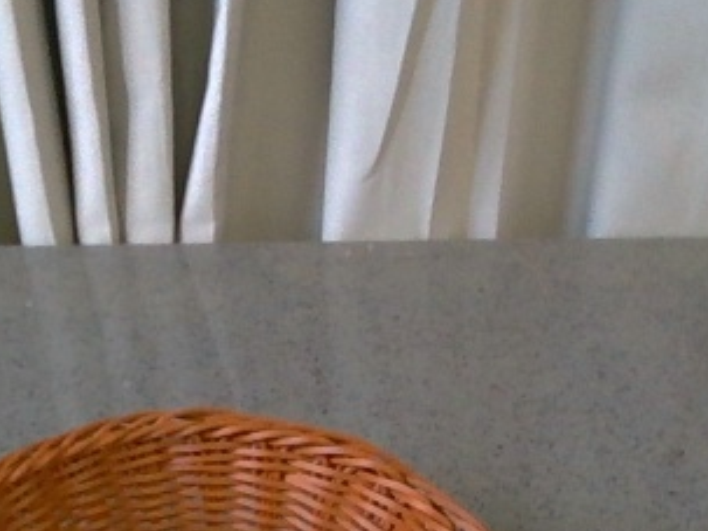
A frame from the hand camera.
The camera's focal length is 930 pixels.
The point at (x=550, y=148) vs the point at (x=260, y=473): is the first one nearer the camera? no
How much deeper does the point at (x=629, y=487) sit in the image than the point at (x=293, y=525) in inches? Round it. 3 inches
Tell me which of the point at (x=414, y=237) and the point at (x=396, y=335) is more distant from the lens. the point at (x=414, y=237)
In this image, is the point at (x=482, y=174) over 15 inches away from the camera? yes
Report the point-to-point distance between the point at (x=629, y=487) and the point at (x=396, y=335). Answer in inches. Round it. 7 inches
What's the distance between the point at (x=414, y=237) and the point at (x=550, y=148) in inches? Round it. 4 inches
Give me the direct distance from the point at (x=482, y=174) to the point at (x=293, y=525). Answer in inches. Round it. 13 inches
